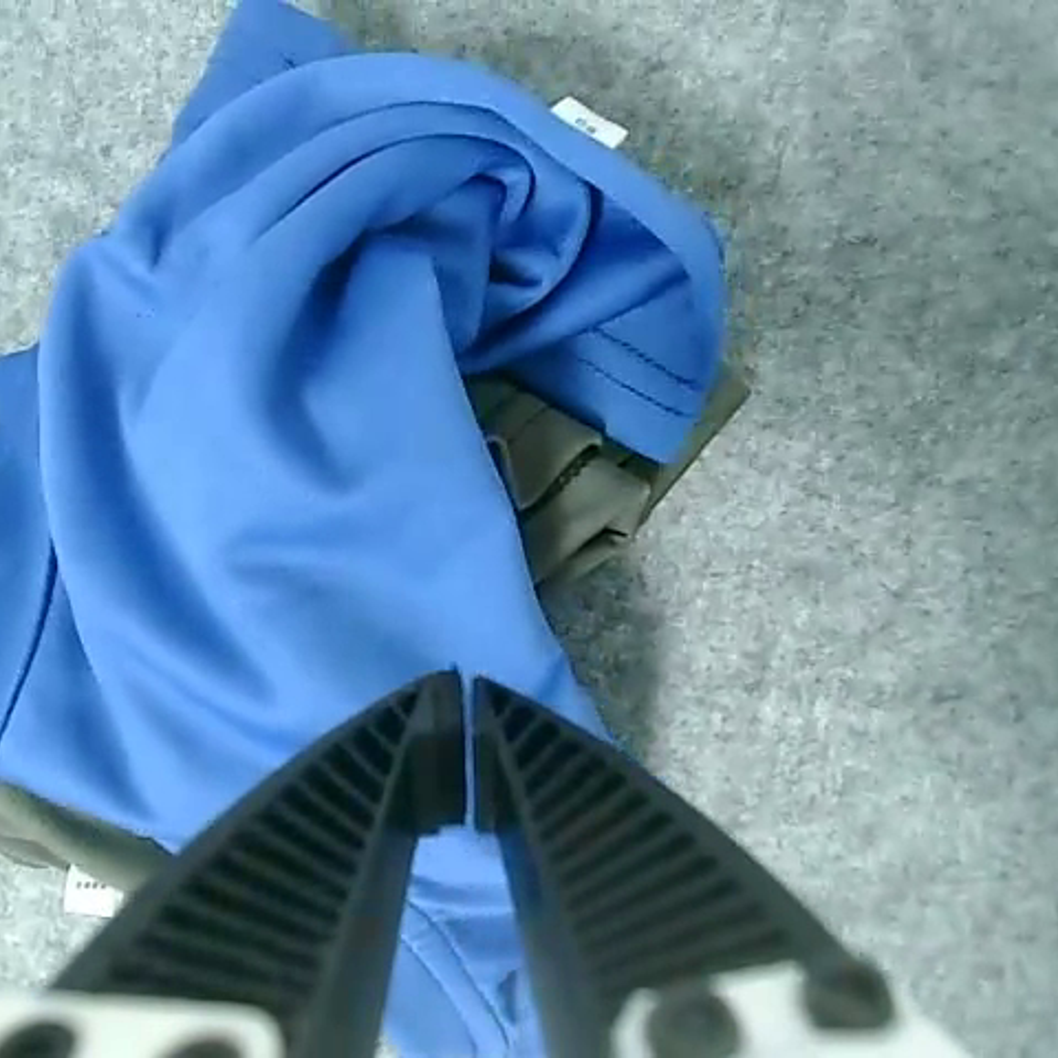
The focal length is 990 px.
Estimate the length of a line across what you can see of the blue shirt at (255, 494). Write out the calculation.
Physical size ≈ 15.1 cm
Edges: (139, 832), (408, 54)
Size in the image = √((408 - 139)² + (832 - 54)²) = 823 px
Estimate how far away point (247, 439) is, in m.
0.157
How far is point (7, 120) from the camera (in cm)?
24.3
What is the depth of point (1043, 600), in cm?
23.3
